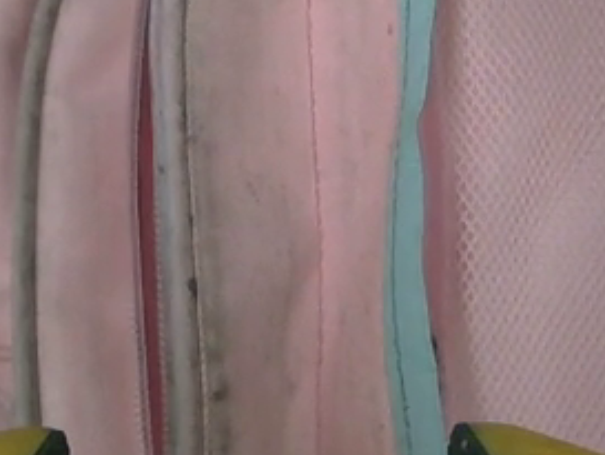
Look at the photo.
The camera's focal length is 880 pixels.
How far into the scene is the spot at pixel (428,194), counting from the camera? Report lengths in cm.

16.5

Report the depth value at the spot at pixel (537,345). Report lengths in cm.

16.9

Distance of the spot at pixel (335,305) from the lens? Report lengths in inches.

6.4

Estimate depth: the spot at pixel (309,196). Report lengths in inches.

6.4

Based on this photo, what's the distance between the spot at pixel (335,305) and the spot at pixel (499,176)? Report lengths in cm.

4.0

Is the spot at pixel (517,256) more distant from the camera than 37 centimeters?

No

